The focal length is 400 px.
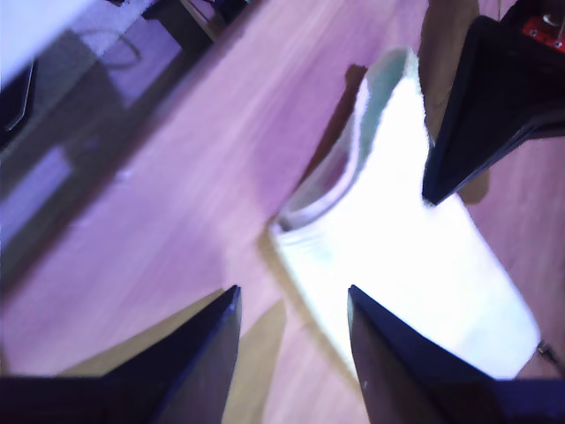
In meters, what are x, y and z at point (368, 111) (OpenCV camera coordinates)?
(0.036, -0.046, 0.181)

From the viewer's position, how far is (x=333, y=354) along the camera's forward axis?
7.30 inches

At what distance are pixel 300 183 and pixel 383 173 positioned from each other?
0.139 feet

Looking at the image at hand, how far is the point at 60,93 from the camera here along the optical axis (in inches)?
26.53

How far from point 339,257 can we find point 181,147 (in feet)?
0.262

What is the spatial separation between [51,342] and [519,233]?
0.385 m

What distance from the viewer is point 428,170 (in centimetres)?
20.8

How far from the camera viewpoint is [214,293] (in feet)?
0.456

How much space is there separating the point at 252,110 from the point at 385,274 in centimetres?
10.0

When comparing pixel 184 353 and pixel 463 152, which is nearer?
pixel 184 353

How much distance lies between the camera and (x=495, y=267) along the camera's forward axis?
26.9 cm

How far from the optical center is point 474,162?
195 mm

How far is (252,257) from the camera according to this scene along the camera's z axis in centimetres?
15.1

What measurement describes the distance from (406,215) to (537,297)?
30.2 cm

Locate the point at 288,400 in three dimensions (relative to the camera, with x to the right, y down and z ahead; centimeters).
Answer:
(0.0, 7.7, 16.5)

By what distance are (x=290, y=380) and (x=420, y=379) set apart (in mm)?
99

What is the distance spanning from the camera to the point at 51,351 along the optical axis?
10.4 centimetres

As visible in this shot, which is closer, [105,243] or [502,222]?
[105,243]

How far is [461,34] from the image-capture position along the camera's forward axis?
27.4 cm

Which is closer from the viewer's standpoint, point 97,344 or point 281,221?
point 97,344

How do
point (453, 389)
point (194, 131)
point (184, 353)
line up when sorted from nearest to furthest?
point (453, 389)
point (184, 353)
point (194, 131)

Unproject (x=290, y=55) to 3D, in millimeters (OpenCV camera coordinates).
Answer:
(1, -65, 163)

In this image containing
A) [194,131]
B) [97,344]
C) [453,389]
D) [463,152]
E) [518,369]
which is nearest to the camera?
[453,389]
